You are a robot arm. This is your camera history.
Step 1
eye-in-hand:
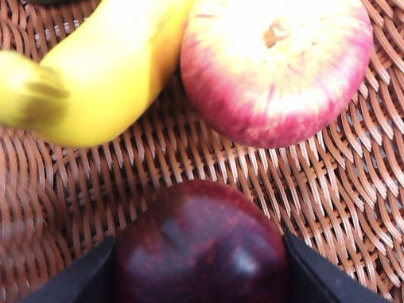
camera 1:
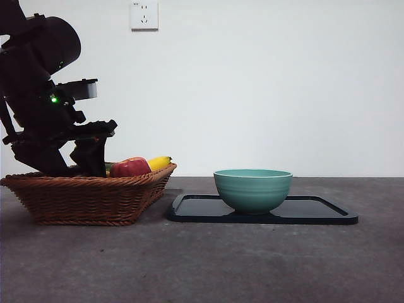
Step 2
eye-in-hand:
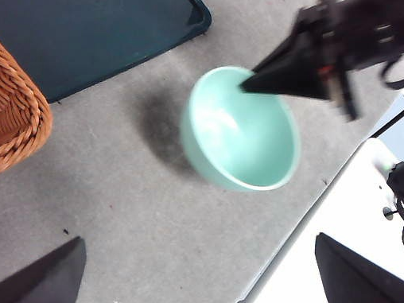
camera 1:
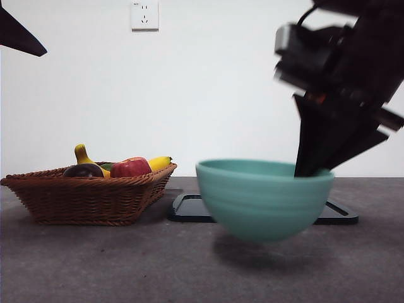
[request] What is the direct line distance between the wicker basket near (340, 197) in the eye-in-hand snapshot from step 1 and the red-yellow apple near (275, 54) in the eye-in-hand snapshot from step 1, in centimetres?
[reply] A string stretched from the wicker basket near (340, 197) in the eye-in-hand snapshot from step 1 to the red-yellow apple near (275, 54) in the eye-in-hand snapshot from step 1 would measure 9 cm.
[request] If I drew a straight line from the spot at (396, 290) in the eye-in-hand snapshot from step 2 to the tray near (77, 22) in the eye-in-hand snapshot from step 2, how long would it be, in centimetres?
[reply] The tray near (77, 22) in the eye-in-hand snapshot from step 2 lies at a distance from the spot at (396, 290) in the eye-in-hand snapshot from step 2 of about 39 cm.
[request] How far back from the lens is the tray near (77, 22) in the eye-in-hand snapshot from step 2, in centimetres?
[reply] The tray near (77, 22) in the eye-in-hand snapshot from step 2 has a depth from the camera of 38 cm.
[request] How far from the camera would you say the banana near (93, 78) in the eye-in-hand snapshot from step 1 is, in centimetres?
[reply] From the lens, the banana near (93, 78) in the eye-in-hand snapshot from step 1 is about 11 cm away.
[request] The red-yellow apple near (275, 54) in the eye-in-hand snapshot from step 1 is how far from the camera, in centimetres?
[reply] The red-yellow apple near (275, 54) in the eye-in-hand snapshot from step 1 sits 12 cm from the camera.
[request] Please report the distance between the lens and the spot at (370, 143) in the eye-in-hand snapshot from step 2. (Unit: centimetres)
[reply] The distance from the camera to the spot at (370, 143) in the eye-in-hand snapshot from step 2 is 54 cm.
